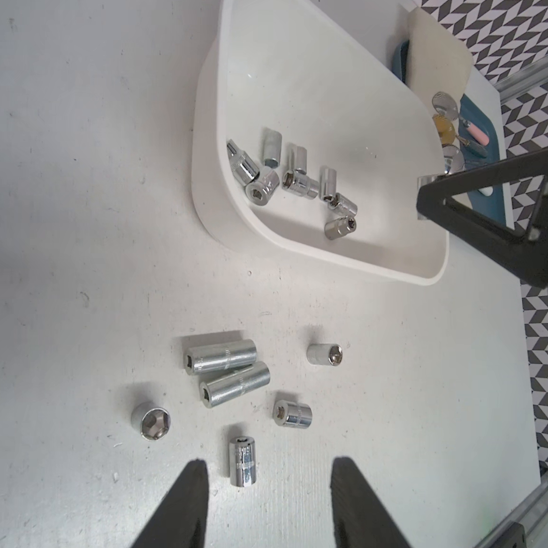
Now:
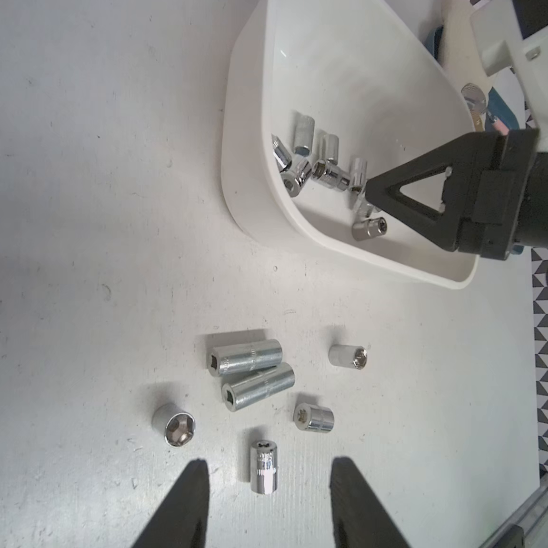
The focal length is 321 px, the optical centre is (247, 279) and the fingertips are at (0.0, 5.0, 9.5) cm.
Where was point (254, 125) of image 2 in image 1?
[212, 142]
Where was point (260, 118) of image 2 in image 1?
[215, 136]
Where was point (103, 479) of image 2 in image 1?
[84, 473]
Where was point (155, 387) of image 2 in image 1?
[133, 387]
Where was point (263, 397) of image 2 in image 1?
[239, 394]
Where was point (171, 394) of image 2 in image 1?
[149, 393]
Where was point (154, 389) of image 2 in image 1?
[133, 388]
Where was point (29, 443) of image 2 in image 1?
[13, 440]
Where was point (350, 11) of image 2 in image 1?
[305, 34]
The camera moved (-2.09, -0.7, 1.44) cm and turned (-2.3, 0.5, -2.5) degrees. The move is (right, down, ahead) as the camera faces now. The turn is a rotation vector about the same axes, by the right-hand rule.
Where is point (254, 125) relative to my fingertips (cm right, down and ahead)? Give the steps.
In image 1: (212, 142)
Lens distortion: small
With the camera's turn undone = (212, 142) rotated by (2.3, -0.5, 2.5) degrees = (215, 125)
Shift in x = 215 - 254 = -39 px
Pixels from centre = 215 - 247 = -32 px
Depth = (focal length * move right - pixels from centre * move ahead) / shift = (321 * (-2.09) - (-32) * 1.44) / (-39) = (-670.89 - (-46.08)) / (-39) = -624.81 / (-39) = 16.0 cm
Right of the camera: about 0.3 cm
Down from the camera: about -7.2 cm
From the fingertips = (right, down, depth) - fingertips = (0.3, -7.2, 16.0) - (0.0, 5.0, 9.5) = (0.3, -12.2, 6.5) cm
Between the fingers? no
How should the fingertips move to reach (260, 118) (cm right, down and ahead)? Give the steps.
In image 1: (215, 136)
Lens distortion: small
With the camera's turn undone = (215, 136) rotated by (2.3, -0.5, 2.5) degrees = (218, 119)
Shift in x = 218 - 260 = -42 px
Pixels from centre = 218 - 247 = -29 px
Depth = (focal length * move right - pixels from centre * move ahead) / shift = (321 * (-2.09) - (-29) * 1.44) / (-42) = (-670.89 - (-41.76)) / (-42) = -629.13 / (-42) = 15.0 cm
Right of the camera: about 0.6 cm
Down from the camera: about -7.1 cm
From the fingertips = (right, down, depth) - fingertips = (0.6, -7.1, 15.0) - (0.0, 5.0, 9.5) = (0.6, -12.1, 5.5) cm
Between the fingers? no
